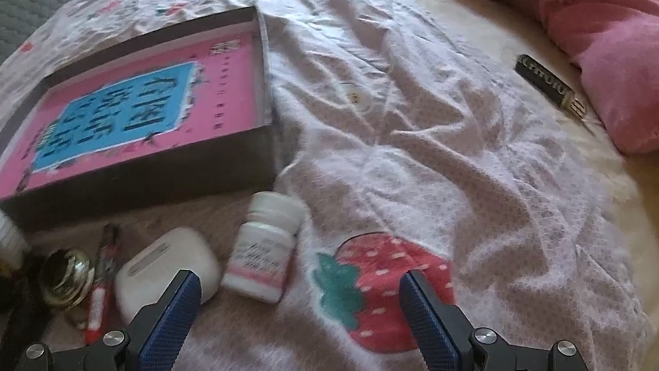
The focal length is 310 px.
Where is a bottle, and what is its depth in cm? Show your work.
Position in the image: (265, 238)
Edge pixels: (249, 296), (282, 194)
Size in pixels = sqrt((282 - 249)**2 + (296 - 194)**2) = 107 px
Real size ~ 4.8 cm
Distance = focal length * real size / size in pixels = 310 * 4.8 / 107 = 13.9 cm
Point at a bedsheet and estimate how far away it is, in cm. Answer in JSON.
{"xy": [441, 158], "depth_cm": 16.9}
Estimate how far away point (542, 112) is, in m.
0.207
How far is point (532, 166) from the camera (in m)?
0.163
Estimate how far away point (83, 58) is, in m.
0.276
